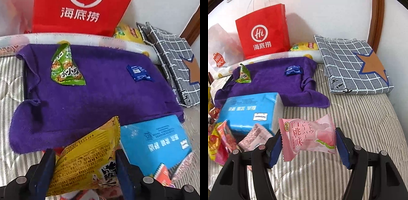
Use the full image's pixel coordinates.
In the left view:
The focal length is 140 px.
Under 20 inches from the camera, the spot at (133, 157)? Yes.
In this photo, does the yellow packet at (87, 159) lie less than 8 inches from the point the shot was taken from? Yes.
Estimate the distance from the camera to the spot at (78, 166). Roughly is fine. Reply in plain English. The depth is 4 inches.
Now find how far the purple towel at (98, 98) is from the spot at (113, 2). Roughly is fine. Reply in plain English. roughly 10 inches
How much farther from the viewer is the purple towel at (98, 98) than the spot at (17, 194)? Roughly is fine. Reply in plain English. About 9 inches.
What distance separates the spot at (78, 50) from the camera? Roughly is fine. Reply in plain English. About 12 inches.
Camera distance of the spot at (32, 124)? Roughly is fine. Reply in plain English. About 7 inches from the camera.
